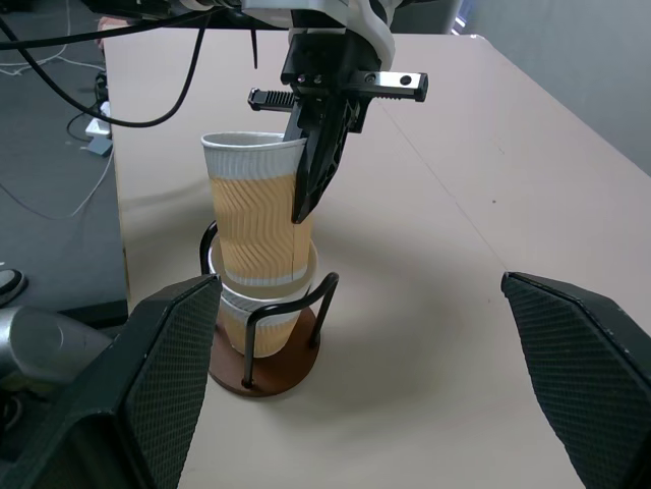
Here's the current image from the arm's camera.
spatial distance point (319, 432) to the paper cup located at (257, 220):
17.8 cm.
the paper cup located at (257, 220) distance from viewpoint:
23.0 cm.
depth to point (184, 289):
8.5 cm.
camera-to-point (226, 295) distance:
26.3 cm.
point (274, 310) observed depth:
24.3 cm.
point (37, 320) distance from viewpoint:
43.9 cm.
measured distance point (184, 289) to point (37, 320):
46.0 cm.
larger camera distance point (319, 432) or point (564, 15):
Point (564, 15).
